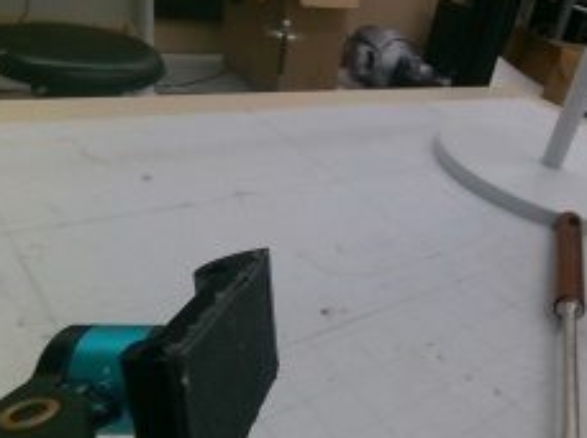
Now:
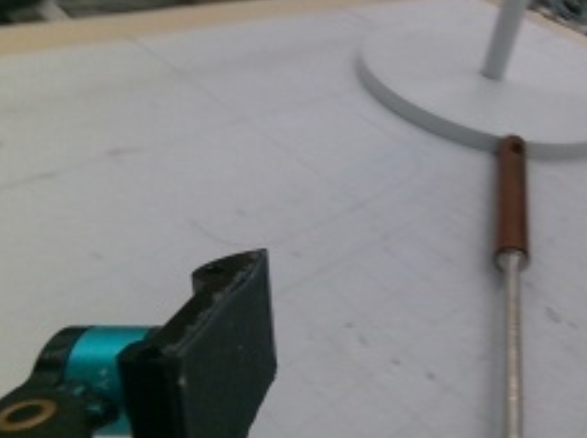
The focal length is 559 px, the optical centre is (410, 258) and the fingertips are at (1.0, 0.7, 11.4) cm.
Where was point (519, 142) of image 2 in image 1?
[575, 217]
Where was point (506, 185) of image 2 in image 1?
[564, 250]
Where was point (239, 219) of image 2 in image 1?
[337, 254]
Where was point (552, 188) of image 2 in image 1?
out of view
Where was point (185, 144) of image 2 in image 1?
[293, 194]
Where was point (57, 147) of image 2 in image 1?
[194, 185]
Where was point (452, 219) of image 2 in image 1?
[516, 274]
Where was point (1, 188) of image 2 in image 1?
[152, 210]
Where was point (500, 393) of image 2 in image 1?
[559, 411]
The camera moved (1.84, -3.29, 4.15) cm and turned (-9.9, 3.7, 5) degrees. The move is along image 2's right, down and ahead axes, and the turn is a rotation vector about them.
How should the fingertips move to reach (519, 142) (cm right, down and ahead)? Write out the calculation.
Match in image 1: (575, 217)
Lens distortion: small
With the camera's turn undone = (575, 217) rotated by (9.9, -3.7, -5) degrees = (532, 106)
Shift in y = 106 - 142 = -36 px
Pixels from centre = 106 - 258 = -152 px
Depth = (focal length * move down - pixels from centre * move ahead) / shift = (559 * (-3.29) - (-152) * 4.15) / (-36) = (-1839.11 - (-630.8)) / (-36) = -1208.31 / (-36) = 33.6 cm
Right of the camera = (x - centre x) * depth / focal length = (519 - 410) * 33.6 / 559 = 6.6 cm
Down from the camera = (y - centre y) * depth / focal length = (142 - 258) * 33.6 / 559 = -7.0 cm
From the fingertips = (right, down, depth) - fingertips = (6.6, -7.0, 33.6) - (1.0, 0.7, 11.4) = (5.6, -7.7, 22.2) cm
Would closing now pinch that exact spot? no
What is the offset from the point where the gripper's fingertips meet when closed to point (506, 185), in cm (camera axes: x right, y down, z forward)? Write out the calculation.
Match in image 1: (564, 250)
Lens distortion: small
With the camera's turn undone = (564, 250) rotated by (9.9, -3.7, -5) degrees = (523, 141)
Shift in y = 141 - 185 = -44 px
Pixels from centre = 141 - 258 = -117 px
Depth = (focal length * move down - pixels from centre * move ahead) / shift = (559 * (-3.29) - (-117) * 4.15) / (-44) = (-1839.11 - (-485.55)) / (-44) = -1353.56 / (-44) = 30.8 cm
Right of the camera = (x - centre x) * depth / focal length = (506 - 410) * 30.8 / 559 = 5.3 cm
Down from the camera = (y - centre y) * depth / focal length = (185 - 258) * 30.8 / 559 = -4.0 cm
From the fingertips = (right, down, depth) - fingertips = (5.3, -4.0, 30.8) - (1.0, 0.7, 11.4) = (4.3, -4.7, 19.4) cm
Would closing now pinch that exact spot? no
